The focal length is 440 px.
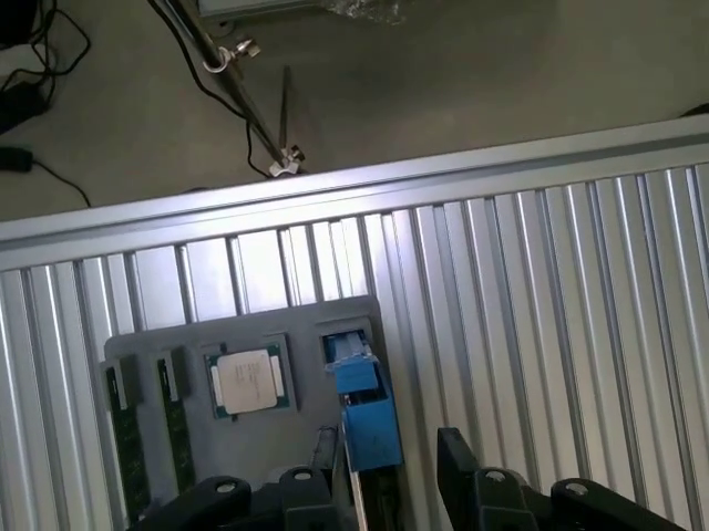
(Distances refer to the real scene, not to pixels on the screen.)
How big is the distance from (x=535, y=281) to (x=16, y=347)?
15.65 inches

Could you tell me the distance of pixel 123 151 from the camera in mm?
1205

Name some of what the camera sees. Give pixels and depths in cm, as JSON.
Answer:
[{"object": "blue carrier", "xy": [366, 416], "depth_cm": 16.8}]

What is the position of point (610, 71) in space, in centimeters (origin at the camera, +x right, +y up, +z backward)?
(72.0, 55.9, -120.6)

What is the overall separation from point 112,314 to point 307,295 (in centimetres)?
14.8

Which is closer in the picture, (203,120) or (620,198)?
(620,198)

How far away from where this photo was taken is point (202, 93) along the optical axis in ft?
3.97

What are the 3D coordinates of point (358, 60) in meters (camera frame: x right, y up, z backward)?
(0.013, 0.588, -1.211)

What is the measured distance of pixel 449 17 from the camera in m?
1.22

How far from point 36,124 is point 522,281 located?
4.603 ft

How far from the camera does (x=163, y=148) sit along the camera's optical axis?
3.955ft

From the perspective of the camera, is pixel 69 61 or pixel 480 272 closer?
pixel 480 272

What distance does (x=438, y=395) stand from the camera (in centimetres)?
32.9

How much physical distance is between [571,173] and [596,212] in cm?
3.7

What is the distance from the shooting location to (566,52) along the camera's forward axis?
1.21m

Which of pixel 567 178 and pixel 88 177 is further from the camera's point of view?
pixel 88 177

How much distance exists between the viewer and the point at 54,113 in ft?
3.96

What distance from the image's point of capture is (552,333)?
331mm
